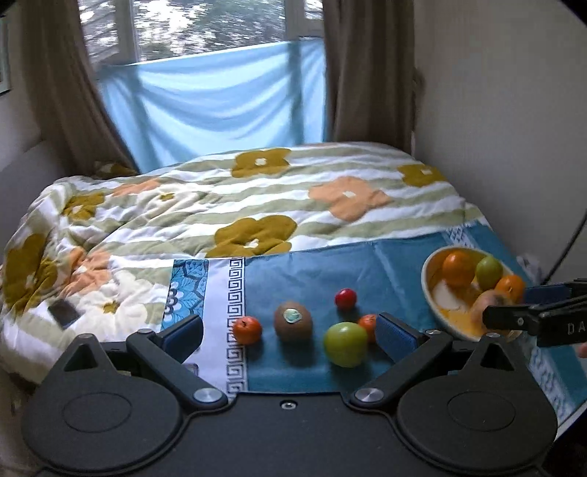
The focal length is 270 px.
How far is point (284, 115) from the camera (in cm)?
149.3
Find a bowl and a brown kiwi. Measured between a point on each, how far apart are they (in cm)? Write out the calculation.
Bowl: pixel (451, 305), depth ≈ 36.2 cm
Brown kiwi: pixel (292, 320), depth ≈ 33.4 cm
Difference in the image plane ≈ 24.5 cm
Depth difference = 36.2 − 33.4 = 2.8 cm
Total distance = √(difference in the image plane² + depth difference²) = √(24.5² + 2.8²) = 24.7 cm
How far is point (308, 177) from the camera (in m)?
1.084
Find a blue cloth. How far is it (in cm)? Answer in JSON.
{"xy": [184, 108], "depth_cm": 134.5}
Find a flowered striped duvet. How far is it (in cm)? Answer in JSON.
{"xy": [96, 244], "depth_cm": 85.8}
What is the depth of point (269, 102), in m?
1.430
